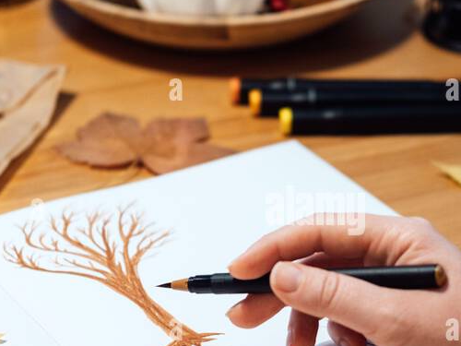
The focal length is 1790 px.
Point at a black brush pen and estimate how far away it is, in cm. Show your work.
Pixel: (361, 272)
Opposite edges: (159, 284), (447, 278)
Size in pixels = √((447 - 159)² + (284 - 278)²) = 288 px
Actual size ≈ 14.2 cm
Distance from the camera = focal length · actual size / size in pixels = 1790 · 14.2 / 288 = 88.3 cm
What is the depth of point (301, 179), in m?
1.065
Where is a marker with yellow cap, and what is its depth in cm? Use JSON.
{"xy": [407, 120], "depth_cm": 113.8}
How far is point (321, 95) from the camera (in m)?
1.149
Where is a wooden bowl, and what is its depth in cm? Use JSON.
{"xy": [216, 25], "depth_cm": 118.4}
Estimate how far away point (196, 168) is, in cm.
107.6
